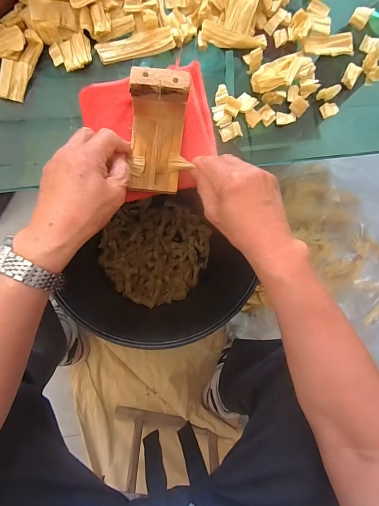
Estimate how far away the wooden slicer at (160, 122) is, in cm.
32.6
